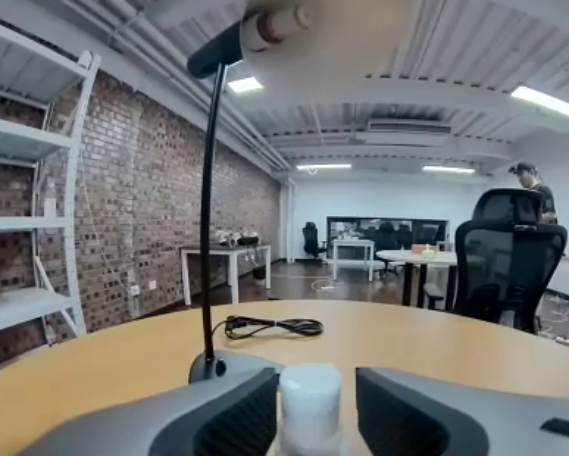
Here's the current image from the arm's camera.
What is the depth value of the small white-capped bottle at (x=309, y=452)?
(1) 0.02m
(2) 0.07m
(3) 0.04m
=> 2
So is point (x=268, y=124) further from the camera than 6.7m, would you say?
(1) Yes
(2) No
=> 2
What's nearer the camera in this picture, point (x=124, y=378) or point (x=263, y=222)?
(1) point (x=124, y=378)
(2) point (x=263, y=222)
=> 1
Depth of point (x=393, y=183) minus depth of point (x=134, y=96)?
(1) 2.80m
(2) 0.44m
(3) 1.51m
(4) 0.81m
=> 1
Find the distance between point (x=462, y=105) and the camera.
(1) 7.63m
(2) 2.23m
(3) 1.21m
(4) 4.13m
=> 2
